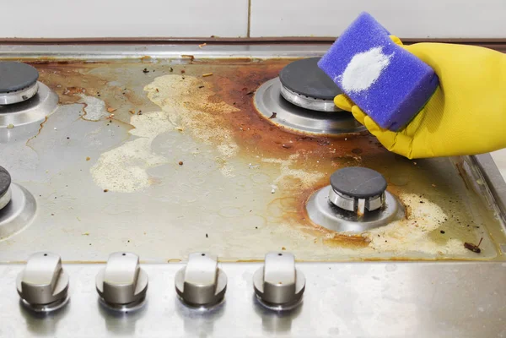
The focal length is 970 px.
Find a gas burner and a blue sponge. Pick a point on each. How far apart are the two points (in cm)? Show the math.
Gas burner: pixel (304, 100), depth ≈ 97.0 cm
Blue sponge: pixel (379, 73), depth ≈ 88.3 cm
Gap in the image plane ≈ 6.6 cm
Depth gap = 97.0 - 88.3 = 8.7 cm
Straight-line distance = sqrt(gap in the image plane^2 + depth gap^2) = sqrt(6.6^2 + 8.7^2) = 10.9 cm
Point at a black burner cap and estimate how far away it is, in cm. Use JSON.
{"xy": [309, 79], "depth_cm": 98.3}
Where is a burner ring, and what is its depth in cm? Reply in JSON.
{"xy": [301, 115], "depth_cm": 97.5}
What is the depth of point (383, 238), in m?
0.819
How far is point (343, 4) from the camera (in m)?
1.095
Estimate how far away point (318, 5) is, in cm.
109.4
